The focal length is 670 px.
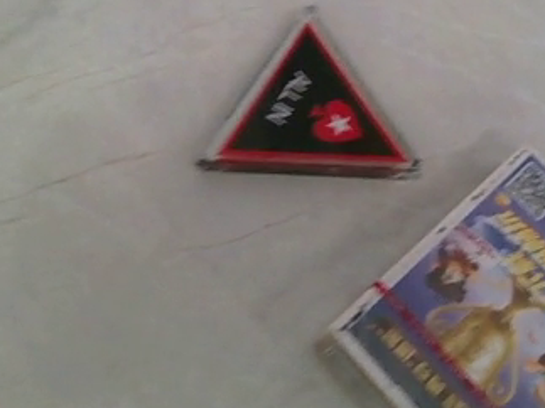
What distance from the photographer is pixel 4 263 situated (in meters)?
0.186

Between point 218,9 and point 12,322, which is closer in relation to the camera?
point 12,322

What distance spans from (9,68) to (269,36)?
8.4cm

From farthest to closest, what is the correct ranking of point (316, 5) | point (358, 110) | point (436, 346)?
point (316, 5)
point (358, 110)
point (436, 346)

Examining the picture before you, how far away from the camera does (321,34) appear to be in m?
0.219

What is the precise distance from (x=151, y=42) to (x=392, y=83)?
0.083m

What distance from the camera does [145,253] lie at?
19.3cm

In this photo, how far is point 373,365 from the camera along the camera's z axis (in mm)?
172

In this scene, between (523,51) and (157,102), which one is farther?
(523,51)

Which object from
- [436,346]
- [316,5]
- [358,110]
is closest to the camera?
[436,346]

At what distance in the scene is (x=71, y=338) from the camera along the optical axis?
0.183 meters

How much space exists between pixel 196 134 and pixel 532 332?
113mm

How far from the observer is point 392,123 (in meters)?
0.217

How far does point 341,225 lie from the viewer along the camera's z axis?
20.4cm

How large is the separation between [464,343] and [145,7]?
146 mm

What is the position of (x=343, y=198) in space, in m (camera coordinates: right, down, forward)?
(0.022, -0.002, 0.207)

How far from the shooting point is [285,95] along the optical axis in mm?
208

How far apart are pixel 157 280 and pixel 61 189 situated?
39mm

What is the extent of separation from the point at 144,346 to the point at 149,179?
0.048 metres

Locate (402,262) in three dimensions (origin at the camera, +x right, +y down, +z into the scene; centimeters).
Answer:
(3.6, 1.6, 18.4)

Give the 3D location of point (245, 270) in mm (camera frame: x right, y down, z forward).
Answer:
(-8, 19, 195)

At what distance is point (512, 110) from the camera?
0.749 feet

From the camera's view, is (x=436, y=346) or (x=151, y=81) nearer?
(x=436, y=346)
